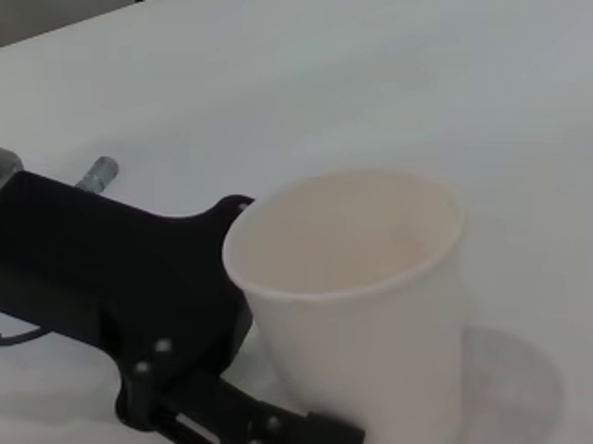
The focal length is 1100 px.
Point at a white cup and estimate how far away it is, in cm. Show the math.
Location: (344, 262)
Opposite edges: (277, 369), (459, 278)
Apparent size = sqrt((459 - 277)^2 + (369 - 278)^2) = 203 px
Physical size ≈ 6.1 cm
Depth = focal length * physical size / apparent size = 1100 * 6.1 / 203 = 33.1 cm
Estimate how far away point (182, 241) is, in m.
0.35
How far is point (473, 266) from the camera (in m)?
0.44
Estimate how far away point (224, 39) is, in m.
0.70
